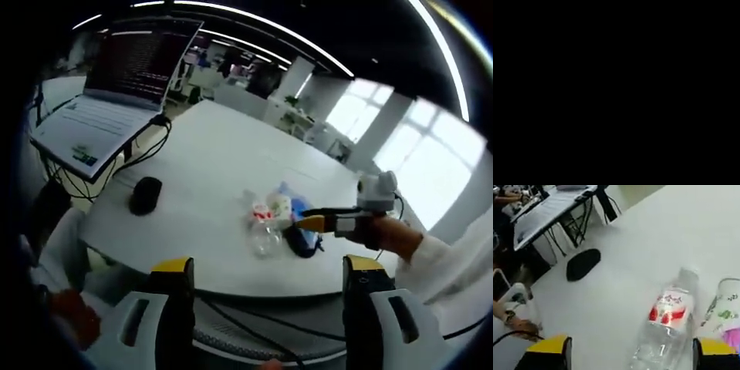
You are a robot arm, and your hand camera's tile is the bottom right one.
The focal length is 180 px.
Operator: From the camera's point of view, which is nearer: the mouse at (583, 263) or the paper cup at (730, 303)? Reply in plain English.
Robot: Of the mouse at (583, 263) and the paper cup at (730, 303), the shallower in depth is the paper cup.
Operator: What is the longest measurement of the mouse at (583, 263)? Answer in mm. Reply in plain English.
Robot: At full length, the mouse at (583, 263) measures close to 104 millimetres.
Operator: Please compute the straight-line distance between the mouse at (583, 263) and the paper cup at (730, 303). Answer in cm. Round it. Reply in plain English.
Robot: The Euclidean distance from the mouse at (583, 263) to the paper cup at (730, 303) measures 34 centimetres.
